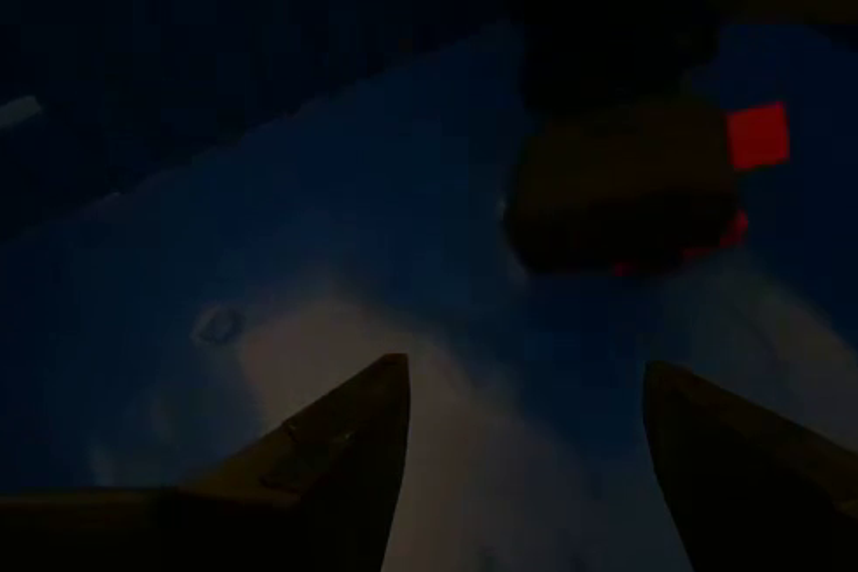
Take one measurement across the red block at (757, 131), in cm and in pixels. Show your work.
Physical span ≈ 2.9 cm
Endpoints: (753, 109), (764, 165)
Apparent span = √((764 - 753)² + (165 - 109)²) = 57 px
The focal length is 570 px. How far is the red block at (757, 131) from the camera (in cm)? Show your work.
Depth = focal length · physical span / apparent span = 570 · 2.9 / 57 = 29.0 cm
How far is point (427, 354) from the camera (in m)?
0.24
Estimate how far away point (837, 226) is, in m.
0.26
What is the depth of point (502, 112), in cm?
32.2
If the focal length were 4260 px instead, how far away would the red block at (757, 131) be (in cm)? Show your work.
Depth = focal length · physical span / apparent span = 4260 · 2.9 / 57 = 216.7 cm
